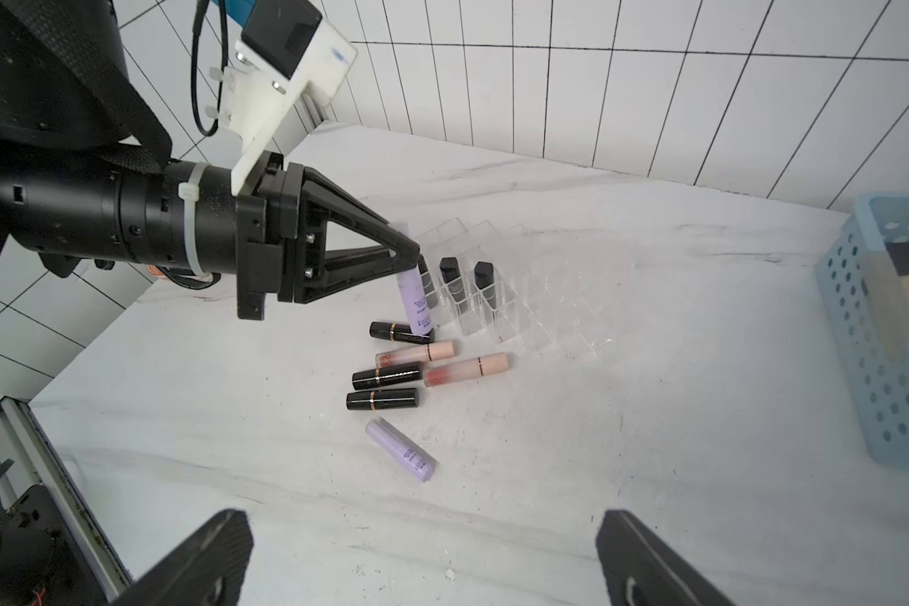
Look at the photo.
Is the organizer seen at column 531, row 307 right of the gripper or left of it?
Answer: Right, judging by the image.
How far does the light-blue basket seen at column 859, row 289 sit to either side of the jaws, in mm? No need to be exact.
Answer: Approximately 375 millimeters to the right.
Distance from the jaw tips to the light-blue basket along the approach axis, in mm? No need to be exact.
Answer: The light-blue basket is 236 millimeters ahead.
Compute the distance along the gripper's forward axis from the finger tips to the organizer seen at column 531, row 307. Measure in mm. No need to be exact.
Answer: It's 335 millimeters.
